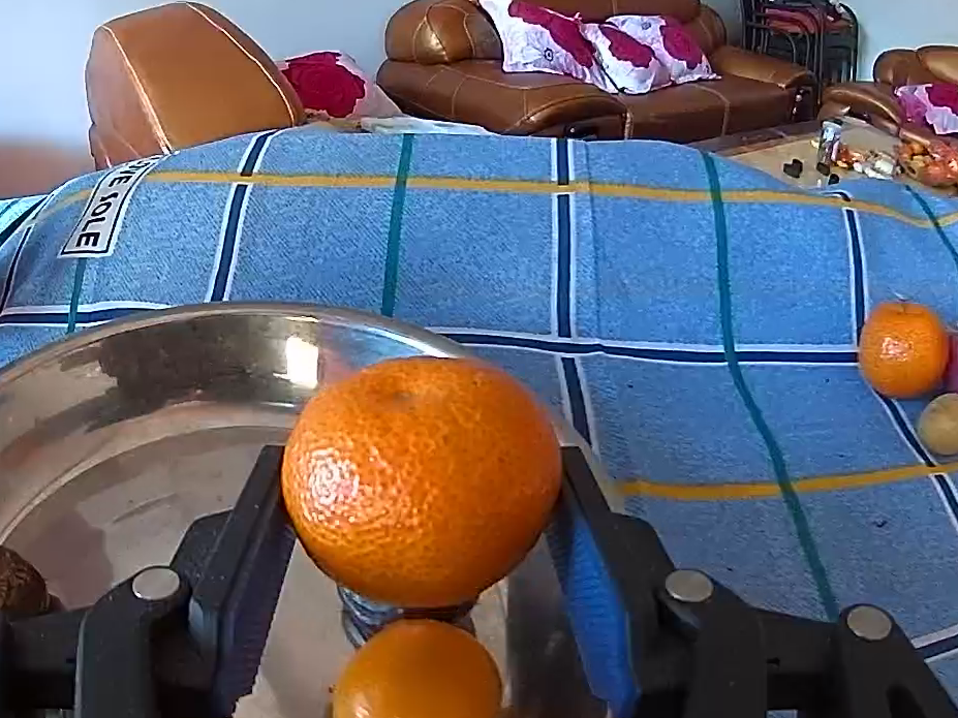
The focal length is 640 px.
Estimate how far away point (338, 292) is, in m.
0.28
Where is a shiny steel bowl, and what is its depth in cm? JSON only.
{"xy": [101, 442], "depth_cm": 21.5}
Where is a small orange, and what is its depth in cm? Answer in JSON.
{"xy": [418, 698], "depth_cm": 11.8}
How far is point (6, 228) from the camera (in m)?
0.36
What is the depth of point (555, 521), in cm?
10.2
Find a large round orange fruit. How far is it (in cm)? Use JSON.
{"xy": [418, 465], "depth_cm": 9.2}
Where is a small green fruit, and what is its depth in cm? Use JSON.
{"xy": [946, 428], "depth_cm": 19.0}
